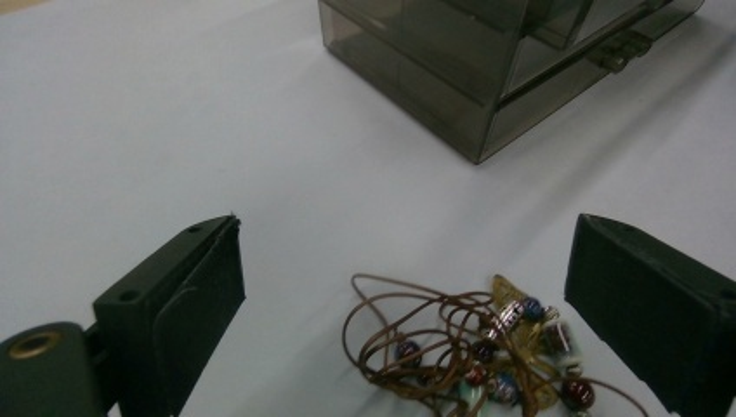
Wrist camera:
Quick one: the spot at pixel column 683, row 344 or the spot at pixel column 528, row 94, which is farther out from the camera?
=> the spot at pixel column 528, row 94
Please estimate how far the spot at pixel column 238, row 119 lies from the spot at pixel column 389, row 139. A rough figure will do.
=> 86 millimetres
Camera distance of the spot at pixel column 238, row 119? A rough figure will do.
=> 211 millimetres
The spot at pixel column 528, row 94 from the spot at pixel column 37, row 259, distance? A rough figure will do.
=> 231 millimetres
